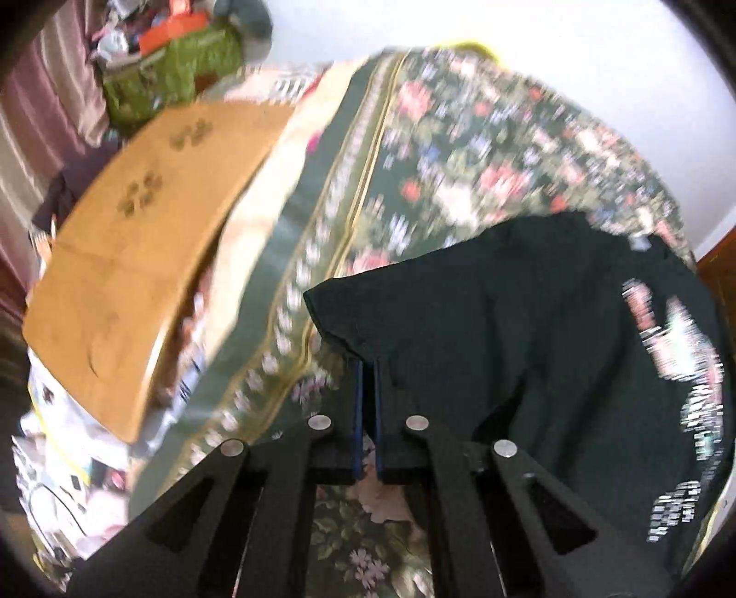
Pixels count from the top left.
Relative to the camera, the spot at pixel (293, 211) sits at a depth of 20.7 centimetres.
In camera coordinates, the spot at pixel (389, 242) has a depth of 23.6 centimetres.
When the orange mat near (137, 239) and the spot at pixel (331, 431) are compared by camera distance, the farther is the orange mat near (137, 239).
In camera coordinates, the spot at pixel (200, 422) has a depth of 14.8 centimetres.
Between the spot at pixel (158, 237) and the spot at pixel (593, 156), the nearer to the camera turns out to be the spot at pixel (158, 237).
